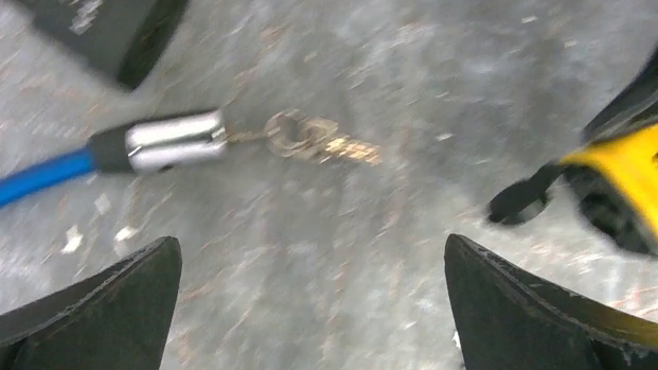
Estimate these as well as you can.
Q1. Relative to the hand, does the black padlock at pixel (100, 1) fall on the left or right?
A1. Relative to the gripper, the black padlock at pixel (100, 1) is on the left.

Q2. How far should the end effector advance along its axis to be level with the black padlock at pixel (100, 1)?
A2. In the gripper's forward direction, the gap from the tips to the black padlock at pixel (100, 1) measures 0.102 m.

